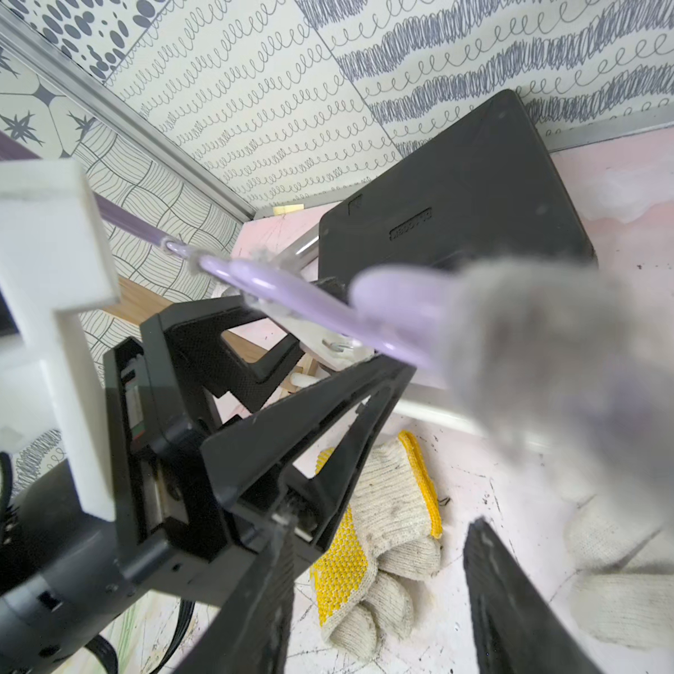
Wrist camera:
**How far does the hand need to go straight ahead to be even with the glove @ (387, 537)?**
about 12.5 cm

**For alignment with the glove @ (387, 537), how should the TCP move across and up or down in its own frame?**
right 0.7 cm and down 16.8 cm

